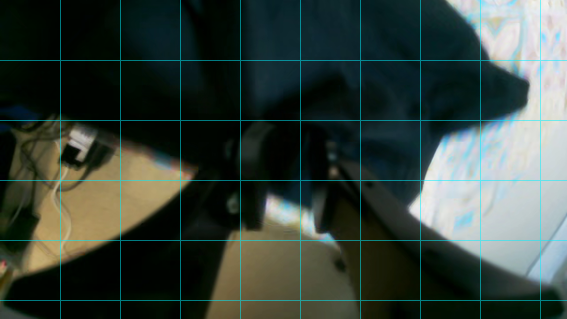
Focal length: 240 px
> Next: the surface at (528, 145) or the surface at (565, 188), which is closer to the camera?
It looks like the surface at (528, 145) is nearer.
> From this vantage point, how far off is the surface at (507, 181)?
0.278 m from the camera.
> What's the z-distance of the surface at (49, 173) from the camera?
It's 0.794 m away.
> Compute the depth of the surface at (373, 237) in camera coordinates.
The surface at (373, 237) sits about 0.068 m away.
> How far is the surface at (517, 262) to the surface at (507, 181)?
About 0.178 m apart.
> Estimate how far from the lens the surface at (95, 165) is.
That's 0.812 m.
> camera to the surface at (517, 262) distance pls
The camera is 0.359 m from the surface at (517, 262).
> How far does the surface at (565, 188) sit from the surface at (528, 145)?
My estimate is 0.135 m.
